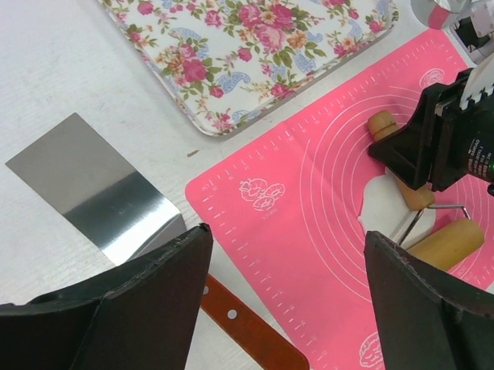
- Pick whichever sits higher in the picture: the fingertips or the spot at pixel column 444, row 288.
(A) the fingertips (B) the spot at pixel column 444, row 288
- A
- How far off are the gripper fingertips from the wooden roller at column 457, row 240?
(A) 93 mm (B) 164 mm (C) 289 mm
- C
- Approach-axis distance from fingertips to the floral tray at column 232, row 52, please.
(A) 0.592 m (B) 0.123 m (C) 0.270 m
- C
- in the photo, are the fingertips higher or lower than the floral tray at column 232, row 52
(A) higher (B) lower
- B
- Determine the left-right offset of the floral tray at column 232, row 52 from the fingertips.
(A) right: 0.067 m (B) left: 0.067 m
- B
